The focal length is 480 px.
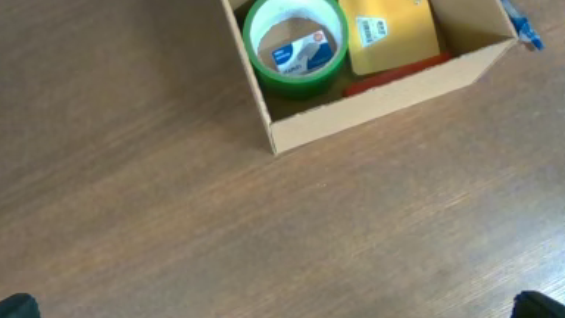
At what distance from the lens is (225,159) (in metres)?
0.434

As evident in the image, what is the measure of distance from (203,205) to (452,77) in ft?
0.775

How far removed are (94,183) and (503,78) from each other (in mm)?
386

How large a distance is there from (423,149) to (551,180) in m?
0.113

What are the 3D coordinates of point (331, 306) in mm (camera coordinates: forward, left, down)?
(406, -42, 125)

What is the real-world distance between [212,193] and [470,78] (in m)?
0.246

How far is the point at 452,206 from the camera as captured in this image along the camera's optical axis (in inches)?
16.37

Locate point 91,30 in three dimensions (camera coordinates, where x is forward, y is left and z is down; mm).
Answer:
(465, 187, -127)

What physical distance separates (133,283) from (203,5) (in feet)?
0.879

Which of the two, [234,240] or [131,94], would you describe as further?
[131,94]

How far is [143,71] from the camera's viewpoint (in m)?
0.454

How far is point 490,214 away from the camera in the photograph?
413 mm

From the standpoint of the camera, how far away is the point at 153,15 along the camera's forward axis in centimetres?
46.4

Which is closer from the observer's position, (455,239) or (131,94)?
(455,239)

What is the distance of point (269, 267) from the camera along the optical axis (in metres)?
0.415

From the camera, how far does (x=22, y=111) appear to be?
0.454m

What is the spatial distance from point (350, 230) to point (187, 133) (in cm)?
17.2

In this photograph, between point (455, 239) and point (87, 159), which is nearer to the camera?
point (455, 239)

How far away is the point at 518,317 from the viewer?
9.4 centimetres

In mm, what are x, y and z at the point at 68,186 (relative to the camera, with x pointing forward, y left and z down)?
(437, 196, 25)

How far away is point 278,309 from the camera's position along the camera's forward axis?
40.8cm
